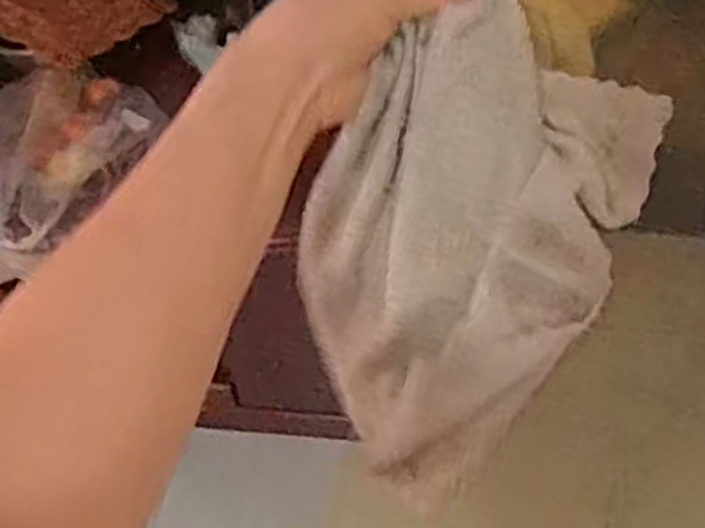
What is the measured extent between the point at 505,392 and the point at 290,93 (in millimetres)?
175

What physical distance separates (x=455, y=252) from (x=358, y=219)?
5.3 centimetres

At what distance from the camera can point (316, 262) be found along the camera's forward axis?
46.0 cm

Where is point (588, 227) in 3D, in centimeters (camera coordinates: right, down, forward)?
(11.1, -1.8, 39.0)

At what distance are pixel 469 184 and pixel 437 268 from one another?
0.047m

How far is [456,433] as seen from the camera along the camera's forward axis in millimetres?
422

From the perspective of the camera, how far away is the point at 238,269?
0.351 m

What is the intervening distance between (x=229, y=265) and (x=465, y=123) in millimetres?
134

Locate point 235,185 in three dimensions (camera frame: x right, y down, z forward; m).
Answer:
(-0.047, -0.033, 0.353)

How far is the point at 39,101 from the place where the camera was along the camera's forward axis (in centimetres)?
119.0

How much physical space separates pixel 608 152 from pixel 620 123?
15 millimetres

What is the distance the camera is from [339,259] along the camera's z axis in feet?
1.475

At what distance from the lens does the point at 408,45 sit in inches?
15.60

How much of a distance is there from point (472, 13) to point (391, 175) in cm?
9.0

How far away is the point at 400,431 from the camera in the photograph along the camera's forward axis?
0.428 metres

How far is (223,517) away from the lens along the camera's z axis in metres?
1.487

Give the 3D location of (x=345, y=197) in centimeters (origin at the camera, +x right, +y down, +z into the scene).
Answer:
(-0.3, -3.5, 43.7)

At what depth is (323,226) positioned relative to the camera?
0.451 meters
